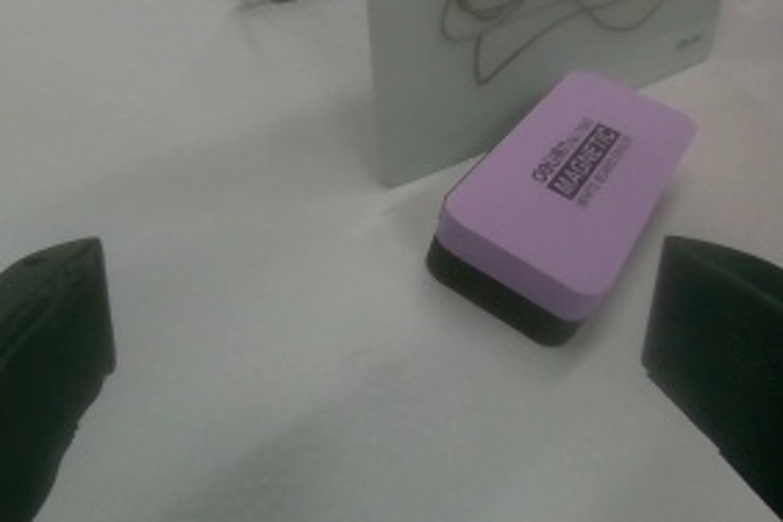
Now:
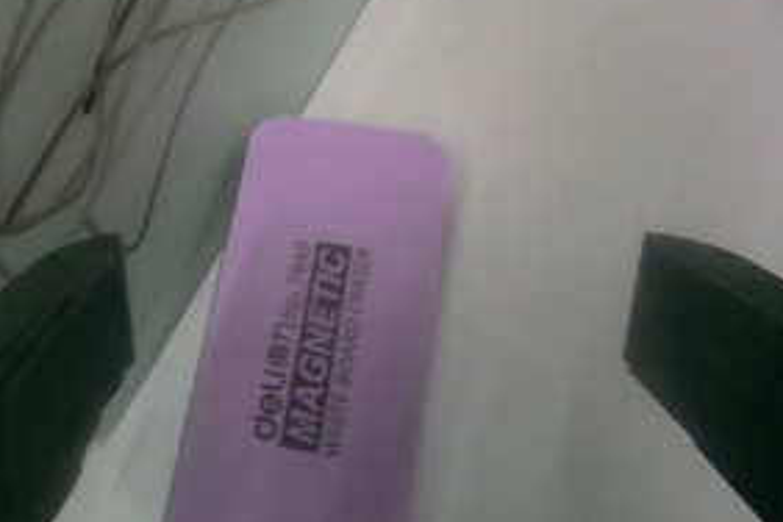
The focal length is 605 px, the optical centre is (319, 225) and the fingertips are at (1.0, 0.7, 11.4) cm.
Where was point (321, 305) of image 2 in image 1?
[593, 146]
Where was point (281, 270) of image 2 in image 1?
[572, 123]
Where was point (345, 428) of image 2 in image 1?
[593, 199]
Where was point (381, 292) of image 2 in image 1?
[629, 166]
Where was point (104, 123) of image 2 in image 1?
out of view
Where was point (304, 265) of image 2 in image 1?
[587, 127]
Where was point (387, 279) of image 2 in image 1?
[636, 161]
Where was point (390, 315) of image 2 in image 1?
[629, 186]
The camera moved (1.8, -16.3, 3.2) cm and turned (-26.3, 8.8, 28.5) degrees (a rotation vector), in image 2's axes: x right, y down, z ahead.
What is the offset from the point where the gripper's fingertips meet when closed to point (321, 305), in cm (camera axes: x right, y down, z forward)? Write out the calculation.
Same point in image 1: (593, 146)
Lens distortion: small
With the camera's turn undone = (593, 146) rotated by (26.3, -8.8, -28.5) degrees = (382, -286)
Disparity in y = -286 - 305 = -591 px
Pixels from centre = -286 - 225 = -511 px
Depth = (focal length · move down - pixels from centre · move ahead) / disparity = (605 · (-16.3) - (-511) · 3.2) / (-591) = (-9861.5 - (-1635.2)) / (-591) = -8226.3 / (-591) = 13.9 cm
Right of the camera = (x - centre x) · depth / focal length = (321 - 319) · 13.9 / 605 = 0.0 cm
Down from the camera = (y - centre y) · depth / focal length = (305 - 225) · 13.9 / 605 = 1.8 cm
Offset = (right, down, depth) - fingertips = (0.0, 1.8, 13.9) - (1.0, 0.7, 11.4) = (-1.0, 1.1, 2.5) cm
Would the fingertips close on that exact spot? no
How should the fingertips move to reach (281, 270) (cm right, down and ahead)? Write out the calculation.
Same point in image 1: (572, 123)
Lens distortion: small
With the camera's turn undone = (572, 123) rotated by (26.3, -8.8, -28.5) degrees = (349, -307)
Disparity in y = -307 - 270 = -577 px
Pixels from centre = -307 - 225 = -532 px
Depth = (focal length · move down - pixels from centre · move ahead) / disparity = (605 · (-16.3) - (-532) · 3.2) / (-577) = (-9861.5 - (-1702.4)) / (-577) = -8159.1 / (-577) = 14.1 cm
Right of the camera = (x - centre x) · depth / focal length = (281 - 319) · 14.1 / 605 = -0.9 cm
Down from the camera = (y - centre y) · depth / focal length = (270 - 225) · 14.1 / 605 = 1.0 cm
Offset = (right, down, depth) - fingertips = (-0.9, 1.0, 14.1) - (1.0, 0.7, 11.4) = (-1.9, 0.3, 2.7) cm
Would the fingertips close on that exact spot? no
